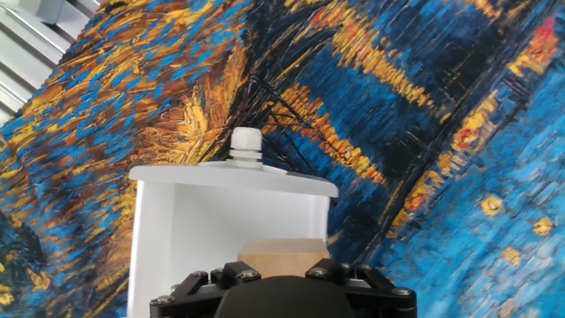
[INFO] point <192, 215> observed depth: 411 mm
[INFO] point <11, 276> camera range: 507 mm
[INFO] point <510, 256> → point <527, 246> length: 25 mm
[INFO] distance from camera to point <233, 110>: 513 mm
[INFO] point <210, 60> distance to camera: 514 mm
